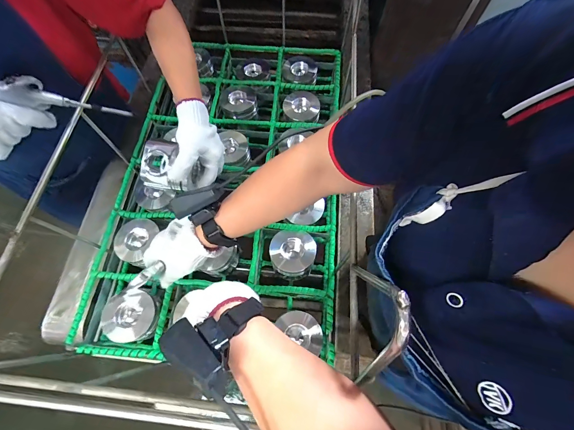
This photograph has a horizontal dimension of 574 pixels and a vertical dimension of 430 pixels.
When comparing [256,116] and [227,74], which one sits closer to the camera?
[256,116]

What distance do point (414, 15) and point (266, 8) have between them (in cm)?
52.6

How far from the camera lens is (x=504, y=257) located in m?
0.179

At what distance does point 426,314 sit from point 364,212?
0.429 metres

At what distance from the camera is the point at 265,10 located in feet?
3.407

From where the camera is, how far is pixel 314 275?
2.056ft

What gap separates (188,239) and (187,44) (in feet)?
1.142

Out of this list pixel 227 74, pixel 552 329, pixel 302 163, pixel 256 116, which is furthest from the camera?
pixel 227 74

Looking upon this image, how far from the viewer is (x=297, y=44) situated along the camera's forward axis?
1.040m

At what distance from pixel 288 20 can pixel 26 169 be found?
1017mm

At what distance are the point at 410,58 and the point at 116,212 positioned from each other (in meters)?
1.074

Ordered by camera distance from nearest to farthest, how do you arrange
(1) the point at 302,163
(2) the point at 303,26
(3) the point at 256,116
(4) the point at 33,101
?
(1) the point at 302,163 → (4) the point at 33,101 → (3) the point at 256,116 → (2) the point at 303,26

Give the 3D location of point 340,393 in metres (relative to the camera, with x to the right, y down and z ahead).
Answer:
(0.044, 0.147, 0.226)

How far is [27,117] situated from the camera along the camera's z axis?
0.414 m

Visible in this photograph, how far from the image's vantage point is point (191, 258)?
0.399m

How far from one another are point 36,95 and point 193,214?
0.303m

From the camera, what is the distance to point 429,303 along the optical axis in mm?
230

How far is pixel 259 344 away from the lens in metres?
0.260

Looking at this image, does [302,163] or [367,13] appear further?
[367,13]

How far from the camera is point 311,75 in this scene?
778mm

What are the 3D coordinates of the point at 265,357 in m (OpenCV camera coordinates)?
(-0.020, 0.130, 0.251)

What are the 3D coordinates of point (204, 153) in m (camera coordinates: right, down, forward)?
(-0.151, -0.112, 0.500)

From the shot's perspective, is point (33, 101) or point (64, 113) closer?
point (33, 101)
